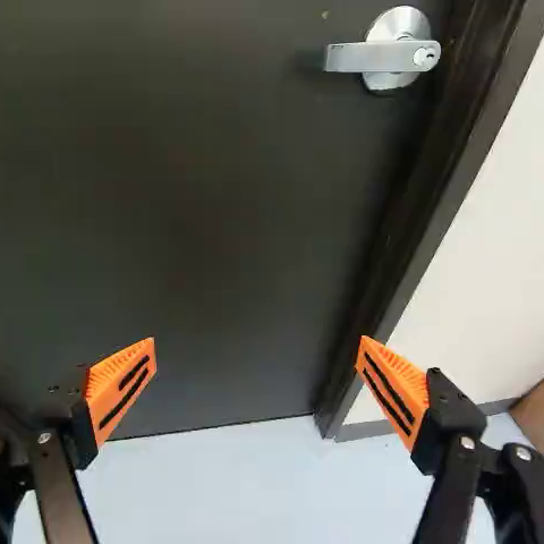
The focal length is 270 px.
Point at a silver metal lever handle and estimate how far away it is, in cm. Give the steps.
Position in the image: (394, 56)
Opposite edges: (325, 55), (440, 55)
Apparent size = 440 - 325 = 115 px
True size ≈ 12.0 cm
Distance = focal length · true size / apparent size = 270 · 12.0 / 115 = 28.2 cm
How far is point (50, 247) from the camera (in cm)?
44.9
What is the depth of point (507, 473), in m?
0.096
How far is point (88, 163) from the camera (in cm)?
37.2
